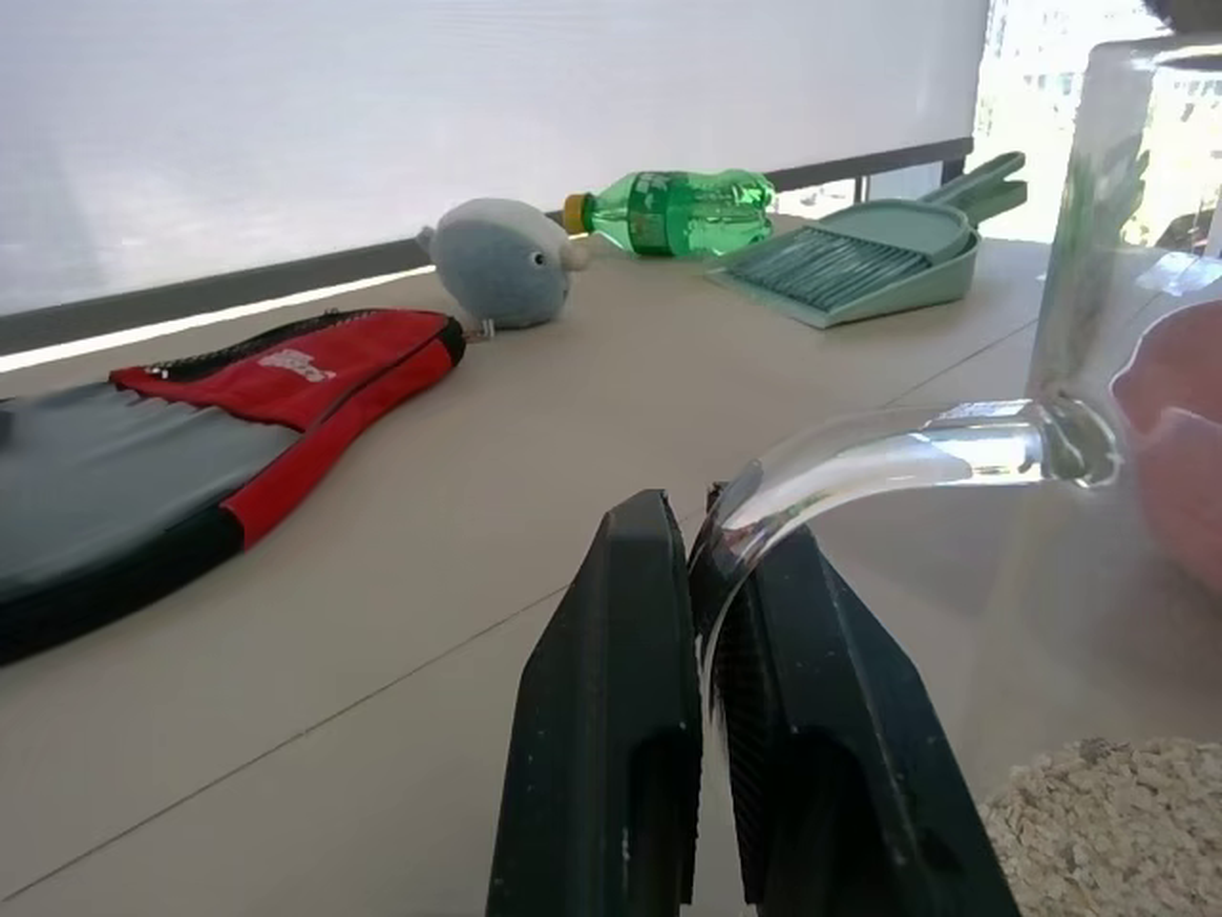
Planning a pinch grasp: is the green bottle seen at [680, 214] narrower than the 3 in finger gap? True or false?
True.
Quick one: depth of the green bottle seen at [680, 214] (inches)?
Around 21.2 in.
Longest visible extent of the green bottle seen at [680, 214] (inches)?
Around 6.0 in.
